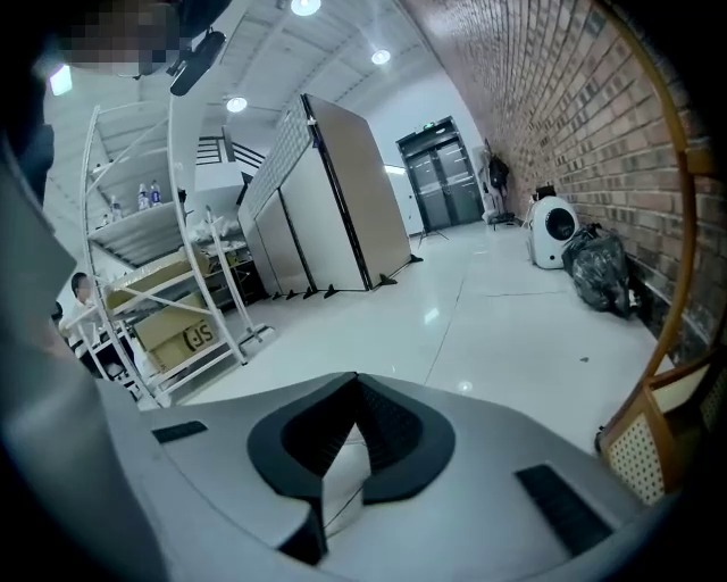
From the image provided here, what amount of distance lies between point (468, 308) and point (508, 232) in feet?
7.54

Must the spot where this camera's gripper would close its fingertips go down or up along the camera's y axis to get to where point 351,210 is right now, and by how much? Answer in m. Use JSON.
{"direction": "up", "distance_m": 0.649}

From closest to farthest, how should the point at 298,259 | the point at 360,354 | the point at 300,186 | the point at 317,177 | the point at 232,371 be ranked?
1. the point at 360,354
2. the point at 232,371
3. the point at 317,177
4. the point at 300,186
5. the point at 298,259

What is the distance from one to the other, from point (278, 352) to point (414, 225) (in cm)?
570.6

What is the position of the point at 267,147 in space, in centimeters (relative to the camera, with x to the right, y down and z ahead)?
(-303.3, -475.6, 439.9)

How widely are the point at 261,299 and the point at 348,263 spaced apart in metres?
2.57

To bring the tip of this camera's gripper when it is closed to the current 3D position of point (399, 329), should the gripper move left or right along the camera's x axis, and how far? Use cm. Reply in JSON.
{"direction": "right", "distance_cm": 19.8}

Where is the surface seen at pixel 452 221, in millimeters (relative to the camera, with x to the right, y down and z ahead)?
(3038, -2151, 4864)

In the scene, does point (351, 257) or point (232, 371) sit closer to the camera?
point (232, 371)

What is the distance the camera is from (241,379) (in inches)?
28.50

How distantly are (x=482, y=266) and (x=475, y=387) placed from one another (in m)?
1.08

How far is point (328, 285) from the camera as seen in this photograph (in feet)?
5.88

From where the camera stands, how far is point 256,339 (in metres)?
1.00

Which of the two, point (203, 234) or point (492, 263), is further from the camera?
point (203, 234)

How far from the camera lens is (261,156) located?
134.46 inches

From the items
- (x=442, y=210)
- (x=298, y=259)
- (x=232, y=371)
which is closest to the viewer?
(x=232, y=371)

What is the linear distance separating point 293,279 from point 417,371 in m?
2.07

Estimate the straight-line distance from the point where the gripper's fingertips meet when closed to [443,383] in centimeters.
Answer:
44.6

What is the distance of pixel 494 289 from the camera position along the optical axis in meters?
0.77

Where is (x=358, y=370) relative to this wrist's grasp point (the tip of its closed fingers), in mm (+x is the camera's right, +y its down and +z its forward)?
(10, 245, 483)

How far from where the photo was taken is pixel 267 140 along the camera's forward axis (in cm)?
438.2

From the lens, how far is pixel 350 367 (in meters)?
0.61

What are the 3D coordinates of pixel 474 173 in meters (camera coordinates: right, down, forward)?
(3.370, -3.325, 3.836)

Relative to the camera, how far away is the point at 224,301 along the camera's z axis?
357.0 cm

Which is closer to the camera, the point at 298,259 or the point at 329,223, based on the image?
the point at 329,223

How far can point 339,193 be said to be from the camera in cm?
119.1

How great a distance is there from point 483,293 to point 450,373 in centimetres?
55.7
